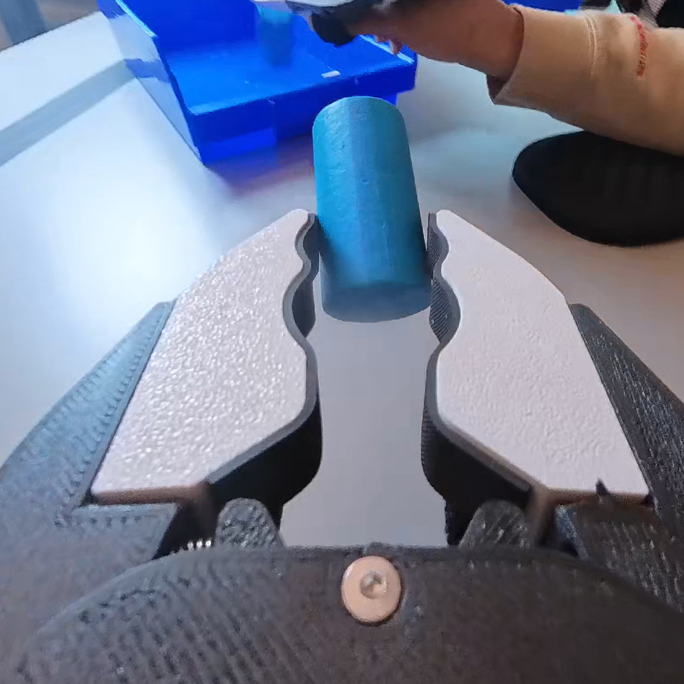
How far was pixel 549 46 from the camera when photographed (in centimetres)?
30.3

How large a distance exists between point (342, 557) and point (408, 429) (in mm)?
179

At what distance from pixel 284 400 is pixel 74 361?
8.89 inches

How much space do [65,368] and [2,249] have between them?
122 mm

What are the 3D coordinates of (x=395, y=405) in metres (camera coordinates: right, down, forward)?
(0.026, 0.027, 0.242)

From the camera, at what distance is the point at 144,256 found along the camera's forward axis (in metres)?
0.32

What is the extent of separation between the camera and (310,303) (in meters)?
0.11

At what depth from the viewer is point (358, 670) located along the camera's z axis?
0.166 feet

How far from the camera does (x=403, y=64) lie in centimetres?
38.1

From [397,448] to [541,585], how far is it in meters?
0.18

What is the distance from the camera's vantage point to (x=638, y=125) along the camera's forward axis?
12.80 inches

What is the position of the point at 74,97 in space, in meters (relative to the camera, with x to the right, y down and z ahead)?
(-0.261, -0.242, 0.466)

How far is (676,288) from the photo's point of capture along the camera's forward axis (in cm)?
28.2

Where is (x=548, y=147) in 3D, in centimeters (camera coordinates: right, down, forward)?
(16.1, -15.2, 35.3)

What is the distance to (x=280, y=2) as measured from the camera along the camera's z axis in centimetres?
30.2

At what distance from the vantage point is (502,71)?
32.7cm
